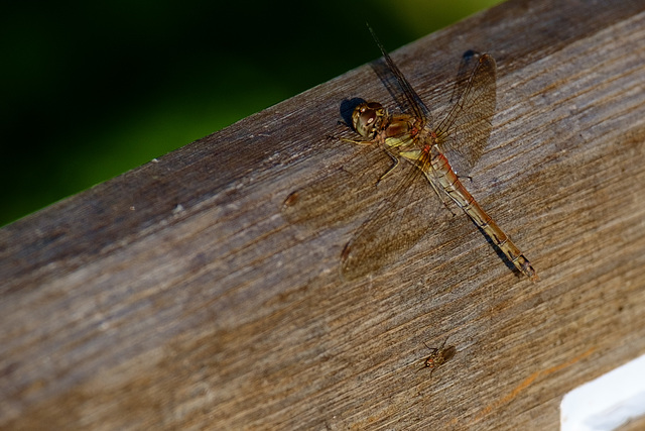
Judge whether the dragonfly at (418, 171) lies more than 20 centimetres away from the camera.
no
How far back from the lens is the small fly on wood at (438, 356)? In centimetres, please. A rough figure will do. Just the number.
15
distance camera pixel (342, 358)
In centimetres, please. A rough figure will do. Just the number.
15
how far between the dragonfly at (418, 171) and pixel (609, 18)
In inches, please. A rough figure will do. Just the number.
2
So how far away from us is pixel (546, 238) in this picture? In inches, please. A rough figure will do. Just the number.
6
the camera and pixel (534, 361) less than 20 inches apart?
yes
